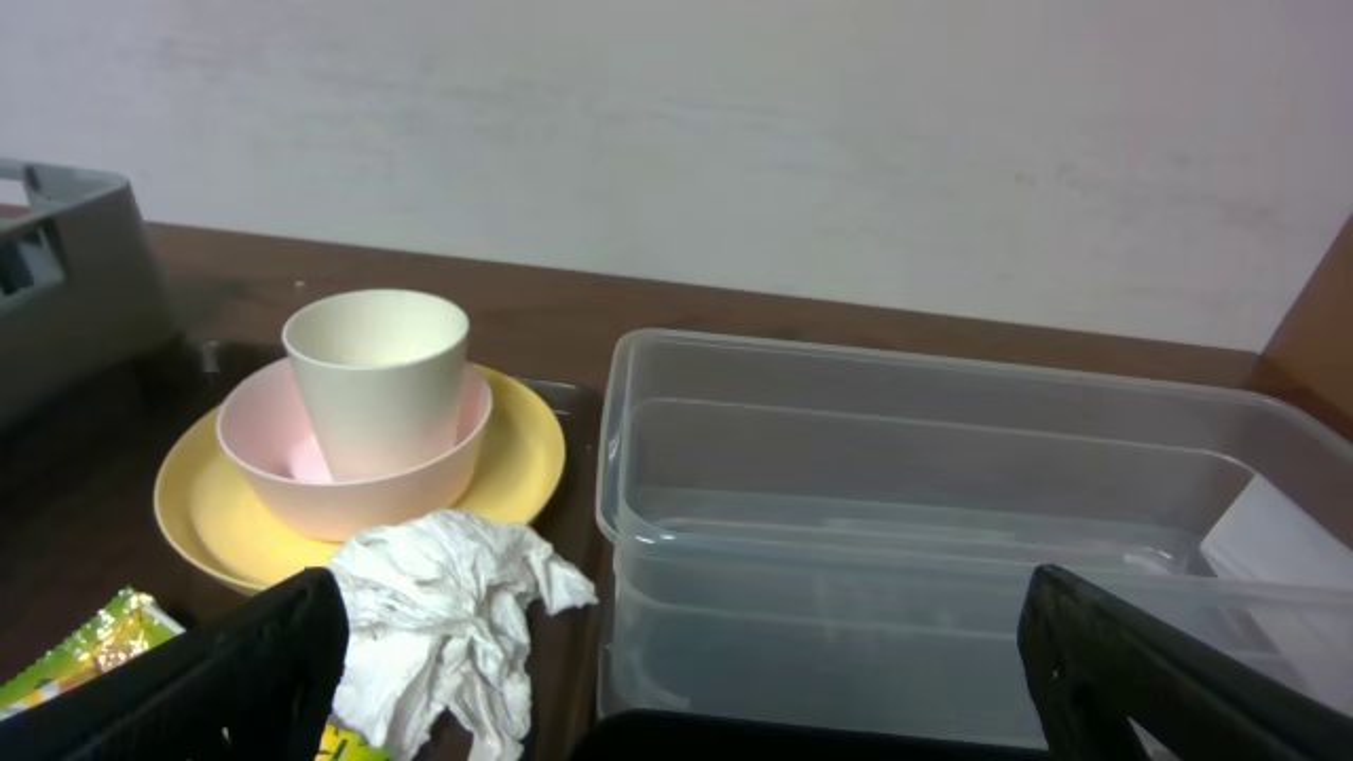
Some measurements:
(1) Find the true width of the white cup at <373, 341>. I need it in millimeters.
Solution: 68
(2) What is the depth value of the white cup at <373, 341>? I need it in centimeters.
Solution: 32.2
